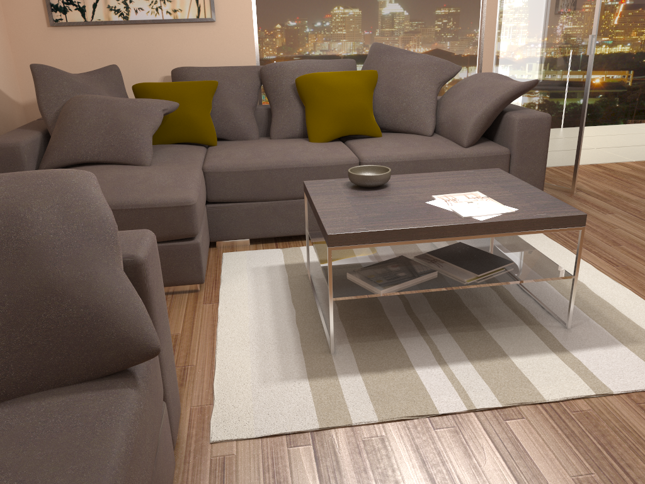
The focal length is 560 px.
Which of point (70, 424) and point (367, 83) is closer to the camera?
point (70, 424)

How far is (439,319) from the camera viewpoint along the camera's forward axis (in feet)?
8.76

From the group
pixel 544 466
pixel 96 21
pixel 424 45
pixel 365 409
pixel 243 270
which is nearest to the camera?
pixel 544 466

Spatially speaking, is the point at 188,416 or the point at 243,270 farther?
the point at 243,270

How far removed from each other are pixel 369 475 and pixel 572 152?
11.9 feet

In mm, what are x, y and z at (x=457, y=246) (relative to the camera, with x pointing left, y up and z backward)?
(-672, -24, -2779)

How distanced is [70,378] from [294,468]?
82 cm

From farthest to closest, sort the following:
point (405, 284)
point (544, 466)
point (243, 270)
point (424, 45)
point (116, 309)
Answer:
point (424, 45), point (243, 270), point (405, 284), point (544, 466), point (116, 309)

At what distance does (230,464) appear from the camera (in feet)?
6.00

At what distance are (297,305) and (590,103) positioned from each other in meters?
7.67

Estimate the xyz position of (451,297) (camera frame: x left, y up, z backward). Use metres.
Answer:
(-0.66, -0.28, -2.88)

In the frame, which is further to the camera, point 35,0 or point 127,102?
point 35,0

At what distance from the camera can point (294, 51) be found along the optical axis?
4.70 metres

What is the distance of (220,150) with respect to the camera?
3.83 meters

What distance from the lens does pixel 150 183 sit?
3.02 metres

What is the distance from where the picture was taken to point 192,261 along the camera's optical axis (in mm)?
2966

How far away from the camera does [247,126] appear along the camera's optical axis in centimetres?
419

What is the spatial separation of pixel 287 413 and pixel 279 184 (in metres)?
1.79

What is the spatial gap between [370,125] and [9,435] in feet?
10.9

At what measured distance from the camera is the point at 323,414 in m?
2.04

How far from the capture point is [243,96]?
4221 mm

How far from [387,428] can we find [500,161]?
2.31 metres

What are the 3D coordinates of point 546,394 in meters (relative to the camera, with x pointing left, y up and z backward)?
(-0.85, -0.57, -2.11)
